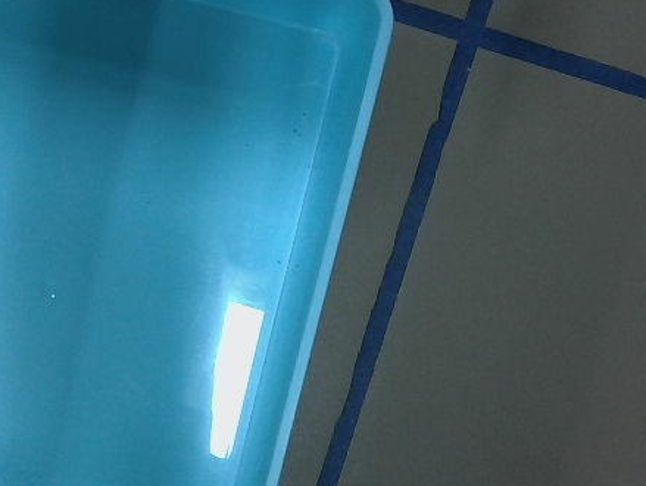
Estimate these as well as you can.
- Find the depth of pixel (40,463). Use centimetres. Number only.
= 35.7
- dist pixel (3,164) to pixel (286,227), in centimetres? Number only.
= 13.9
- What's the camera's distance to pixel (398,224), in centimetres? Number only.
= 34.1
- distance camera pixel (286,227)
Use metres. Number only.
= 0.338
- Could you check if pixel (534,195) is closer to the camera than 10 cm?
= No.
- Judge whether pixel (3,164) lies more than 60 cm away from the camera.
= No.
